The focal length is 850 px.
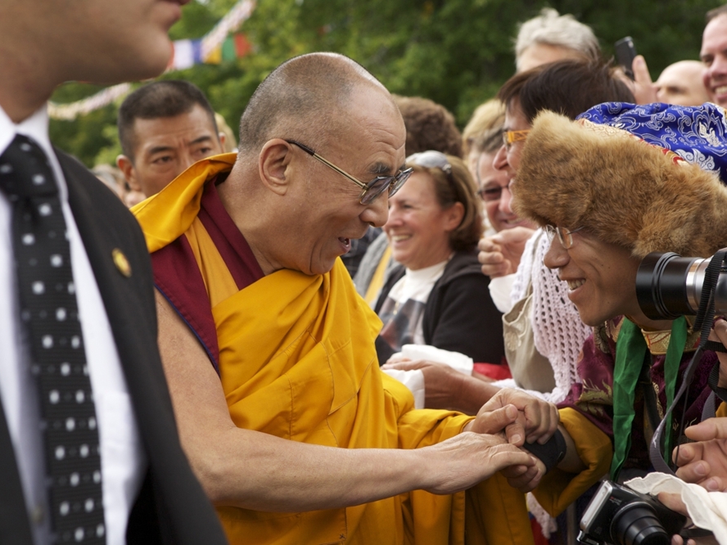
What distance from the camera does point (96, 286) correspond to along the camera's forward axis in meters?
1.36

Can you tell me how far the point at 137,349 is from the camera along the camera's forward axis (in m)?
1.33

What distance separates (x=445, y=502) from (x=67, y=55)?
1963mm

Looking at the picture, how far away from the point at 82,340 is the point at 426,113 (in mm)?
4157

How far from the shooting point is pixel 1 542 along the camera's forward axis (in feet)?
3.48

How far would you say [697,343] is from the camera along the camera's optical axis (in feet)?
7.79

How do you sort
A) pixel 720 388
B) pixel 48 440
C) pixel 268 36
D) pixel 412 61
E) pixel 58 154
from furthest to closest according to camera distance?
pixel 268 36, pixel 412 61, pixel 720 388, pixel 58 154, pixel 48 440

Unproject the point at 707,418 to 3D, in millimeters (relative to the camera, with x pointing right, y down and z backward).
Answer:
(897, 381, -2200)

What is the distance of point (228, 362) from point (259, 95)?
86cm

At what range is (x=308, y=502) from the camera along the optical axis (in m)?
2.25

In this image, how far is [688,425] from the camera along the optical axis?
252 cm

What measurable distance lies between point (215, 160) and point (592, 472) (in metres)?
1.58

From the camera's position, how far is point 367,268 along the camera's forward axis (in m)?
5.09

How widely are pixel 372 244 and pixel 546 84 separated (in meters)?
2.09

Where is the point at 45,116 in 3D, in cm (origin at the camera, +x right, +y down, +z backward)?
(-50, -25, -134)

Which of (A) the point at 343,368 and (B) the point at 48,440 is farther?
(A) the point at 343,368

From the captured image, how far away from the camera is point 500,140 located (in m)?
4.40

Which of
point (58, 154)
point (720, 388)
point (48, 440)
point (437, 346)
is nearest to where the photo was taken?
point (48, 440)

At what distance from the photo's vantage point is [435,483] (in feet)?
7.93

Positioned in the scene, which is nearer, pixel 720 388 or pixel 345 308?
pixel 720 388

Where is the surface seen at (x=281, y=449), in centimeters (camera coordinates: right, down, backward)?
(-22, 47, -224)

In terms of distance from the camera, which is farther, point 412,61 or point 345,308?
point 412,61

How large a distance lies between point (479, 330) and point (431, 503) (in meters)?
1.28
